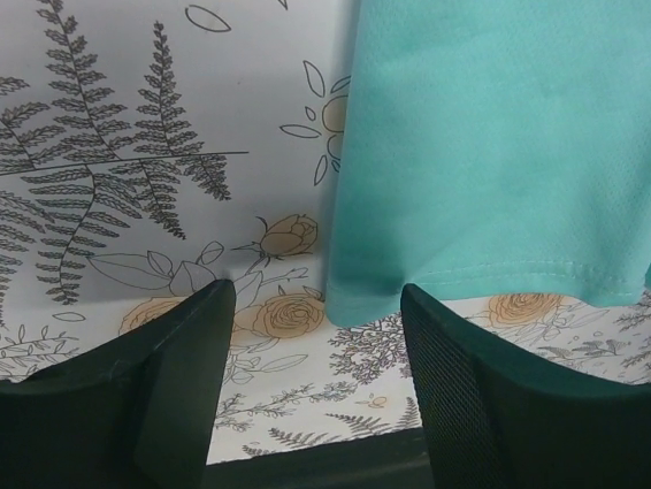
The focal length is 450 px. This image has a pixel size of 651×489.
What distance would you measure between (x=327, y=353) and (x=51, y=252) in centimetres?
11.2

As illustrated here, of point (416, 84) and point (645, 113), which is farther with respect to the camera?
point (645, 113)

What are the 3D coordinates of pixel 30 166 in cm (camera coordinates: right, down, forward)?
(-7.3, -1.9, 10.9)

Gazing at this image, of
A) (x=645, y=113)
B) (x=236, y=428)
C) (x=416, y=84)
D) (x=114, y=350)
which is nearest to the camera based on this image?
(x=114, y=350)

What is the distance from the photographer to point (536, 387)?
0.06 m

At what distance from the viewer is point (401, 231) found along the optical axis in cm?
14.0

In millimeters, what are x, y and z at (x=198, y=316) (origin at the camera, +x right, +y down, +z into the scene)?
(-31, 17, 108)

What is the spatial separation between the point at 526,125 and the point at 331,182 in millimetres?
57

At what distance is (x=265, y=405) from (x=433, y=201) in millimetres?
131

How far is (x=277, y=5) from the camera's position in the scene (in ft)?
0.32

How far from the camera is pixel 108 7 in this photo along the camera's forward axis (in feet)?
0.30

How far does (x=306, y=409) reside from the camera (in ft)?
0.72

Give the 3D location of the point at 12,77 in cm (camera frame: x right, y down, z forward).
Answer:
(-6.8, -3.6, 9.5)

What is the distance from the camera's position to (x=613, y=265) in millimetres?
158

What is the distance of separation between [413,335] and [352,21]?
0.08m

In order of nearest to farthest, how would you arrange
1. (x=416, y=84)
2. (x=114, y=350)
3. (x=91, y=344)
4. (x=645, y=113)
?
(x=114, y=350)
(x=416, y=84)
(x=645, y=113)
(x=91, y=344)

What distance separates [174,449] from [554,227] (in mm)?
137

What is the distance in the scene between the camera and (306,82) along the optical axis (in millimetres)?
111

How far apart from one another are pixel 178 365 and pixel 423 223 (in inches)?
3.27

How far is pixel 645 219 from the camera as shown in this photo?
0.15 meters

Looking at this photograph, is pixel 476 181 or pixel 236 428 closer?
pixel 476 181

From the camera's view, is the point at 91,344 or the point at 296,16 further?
the point at 91,344

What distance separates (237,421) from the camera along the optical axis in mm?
215
